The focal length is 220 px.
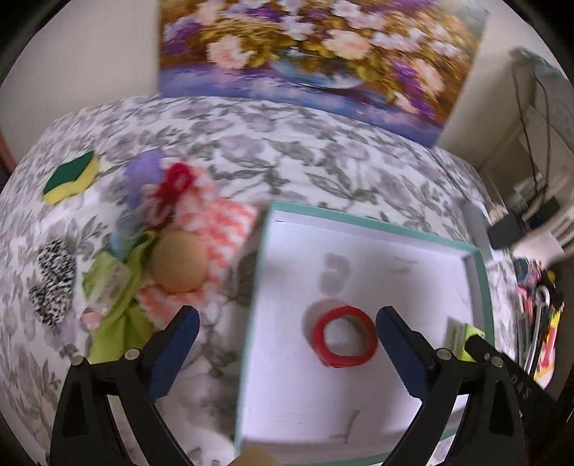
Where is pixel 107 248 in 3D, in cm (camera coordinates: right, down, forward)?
(-19.6, 0.2, 18.3)

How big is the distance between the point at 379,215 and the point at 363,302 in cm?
11.3

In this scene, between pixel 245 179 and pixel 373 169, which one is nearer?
pixel 245 179

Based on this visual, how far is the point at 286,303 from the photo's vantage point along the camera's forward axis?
0.616 ft

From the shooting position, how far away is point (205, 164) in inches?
9.85

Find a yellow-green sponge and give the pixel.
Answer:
[72,176]

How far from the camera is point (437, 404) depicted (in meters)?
0.041

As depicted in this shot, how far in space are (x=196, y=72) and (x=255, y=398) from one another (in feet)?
1.635

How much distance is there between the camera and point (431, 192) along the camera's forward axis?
0.295m

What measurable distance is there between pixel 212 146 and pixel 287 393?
0.285m

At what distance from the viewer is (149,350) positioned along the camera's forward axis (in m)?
0.067

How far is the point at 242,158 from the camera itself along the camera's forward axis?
260 mm

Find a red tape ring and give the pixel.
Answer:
[345, 336]

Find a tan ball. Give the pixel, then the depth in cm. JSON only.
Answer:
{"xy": [179, 262], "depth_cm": 15.5}

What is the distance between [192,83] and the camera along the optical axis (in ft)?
1.024

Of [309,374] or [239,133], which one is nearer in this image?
[309,374]

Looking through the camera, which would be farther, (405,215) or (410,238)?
(405,215)

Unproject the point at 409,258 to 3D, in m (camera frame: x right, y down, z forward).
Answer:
(0.144, 0.014, 0.228)

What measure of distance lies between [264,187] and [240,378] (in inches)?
7.78

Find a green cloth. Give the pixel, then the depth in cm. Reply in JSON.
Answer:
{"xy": [122, 312], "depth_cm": 13.1}

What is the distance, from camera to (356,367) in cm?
16.9

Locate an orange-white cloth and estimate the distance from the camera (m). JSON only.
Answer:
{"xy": [222, 229], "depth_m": 0.191}
